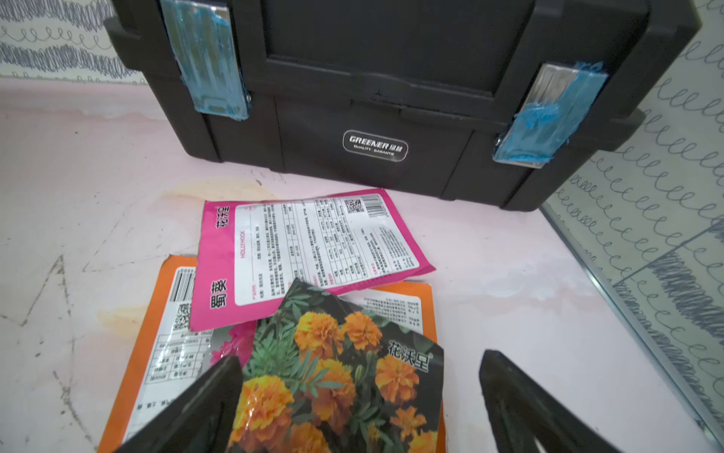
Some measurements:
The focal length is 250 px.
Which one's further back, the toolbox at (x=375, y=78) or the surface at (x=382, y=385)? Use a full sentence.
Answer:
Ranking the toolbox at (x=375, y=78) and the surface at (x=382, y=385) by depth, the farther comes out as the toolbox at (x=375, y=78).
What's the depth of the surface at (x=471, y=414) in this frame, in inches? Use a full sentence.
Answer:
The range from the camera to the surface at (x=471, y=414) is 6.4 in.
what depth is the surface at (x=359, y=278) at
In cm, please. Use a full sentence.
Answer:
The estimated depth of the surface at (x=359, y=278) from the camera is 19.7 cm.
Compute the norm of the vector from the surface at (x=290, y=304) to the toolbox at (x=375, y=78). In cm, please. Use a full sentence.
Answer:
Measured point to point, the surface at (x=290, y=304) and the toolbox at (x=375, y=78) are 16.2 cm apart.
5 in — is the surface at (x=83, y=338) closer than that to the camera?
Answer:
No
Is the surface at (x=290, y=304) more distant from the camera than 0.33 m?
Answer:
No
